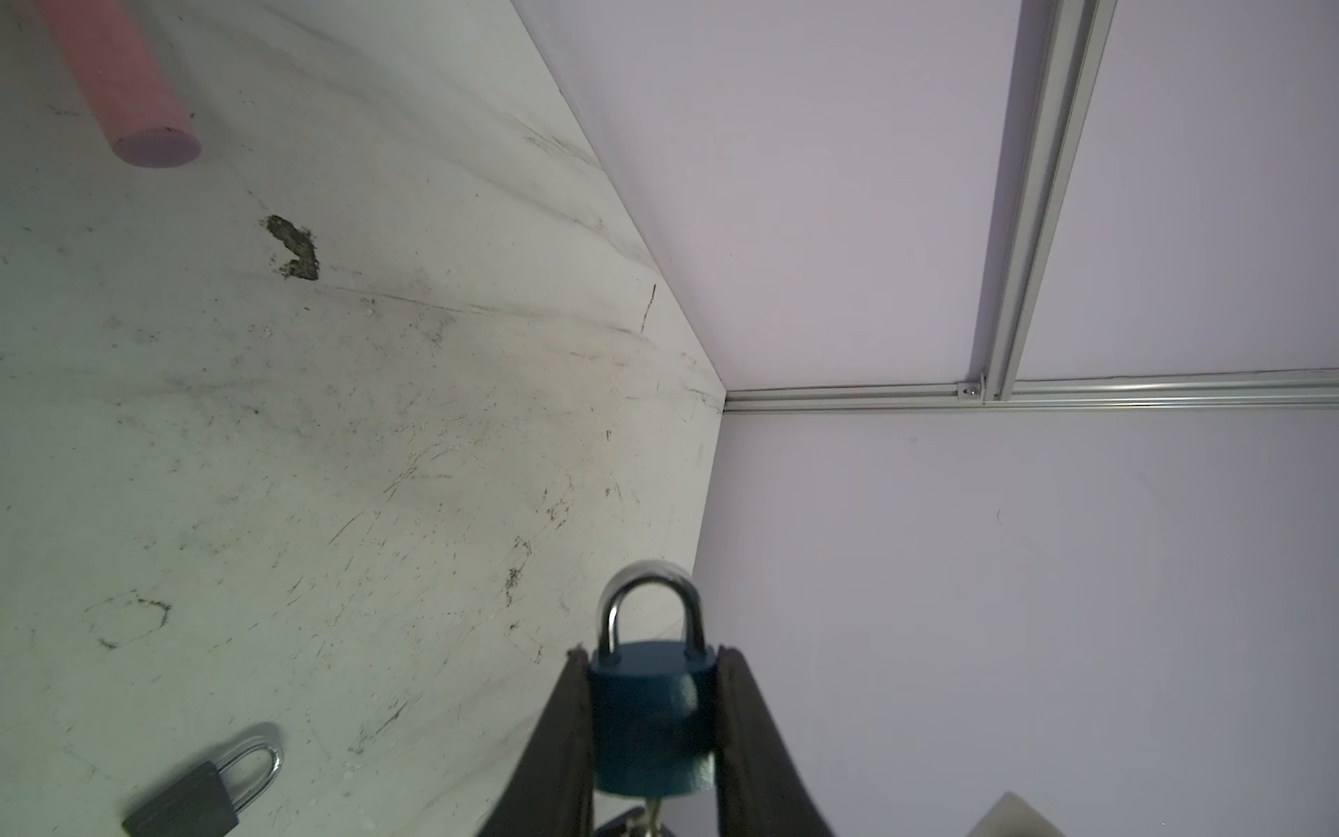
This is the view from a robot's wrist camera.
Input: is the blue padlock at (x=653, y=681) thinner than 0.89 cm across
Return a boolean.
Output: false
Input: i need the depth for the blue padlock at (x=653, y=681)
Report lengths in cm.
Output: 8.0 cm
